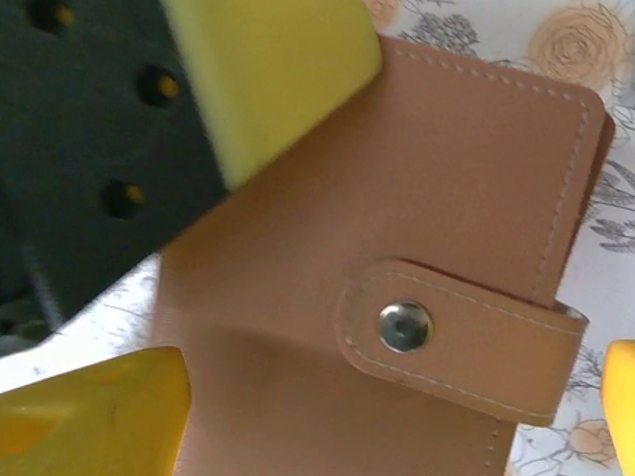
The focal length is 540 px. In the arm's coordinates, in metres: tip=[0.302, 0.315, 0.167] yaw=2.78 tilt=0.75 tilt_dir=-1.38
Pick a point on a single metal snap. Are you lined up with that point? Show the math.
Single metal snap: pixel (403, 326)
Where the gripper would land, going straight down: (416, 363)
Gap right in the image ≈ -0.002 m
Gap up in the image ≈ 0.007 m
Image right, in the arm's axes = (cos(yaw), sin(yaw)) = (cos(2.78), sin(2.78)) = (-0.935, 0.354)
Image up, in the arm's axes = (-sin(yaw), cos(yaw)) = (-0.354, -0.935)
Move = gap right · image right + gap up · image up = -0.002 · (-0.935, 0.354) + 0.007 · (-0.354, -0.935) = (-0.001, -0.007) m
New position = tip + move = (0.302, 0.315) + (-0.001, -0.007) = (0.301, 0.308) m
Length of the move = √((-0.001)² + (-0.007)²) = 0.007 m
Lined up (within 0.02 m)? 0.007 < 0.02, so yes
